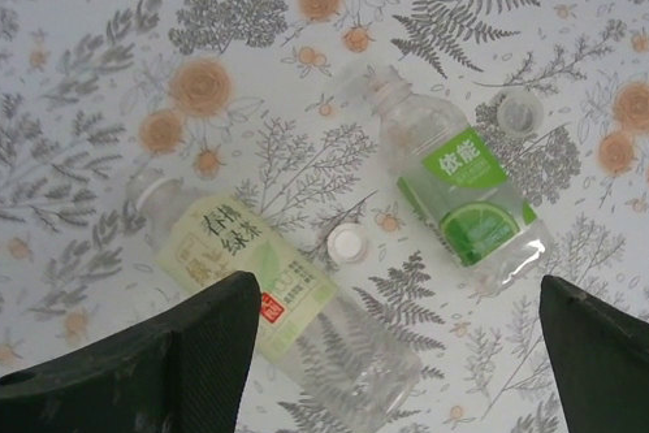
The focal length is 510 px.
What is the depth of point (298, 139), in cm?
36.2
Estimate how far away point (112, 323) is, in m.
0.339
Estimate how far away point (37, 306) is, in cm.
33.5
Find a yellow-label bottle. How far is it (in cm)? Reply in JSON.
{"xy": [315, 334], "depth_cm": 29.5}
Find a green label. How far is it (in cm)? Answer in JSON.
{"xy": [463, 163], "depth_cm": 31.5}
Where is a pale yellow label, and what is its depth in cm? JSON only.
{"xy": [220, 238], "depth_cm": 29.6}
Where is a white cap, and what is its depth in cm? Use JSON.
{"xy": [347, 241], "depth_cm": 35.7}
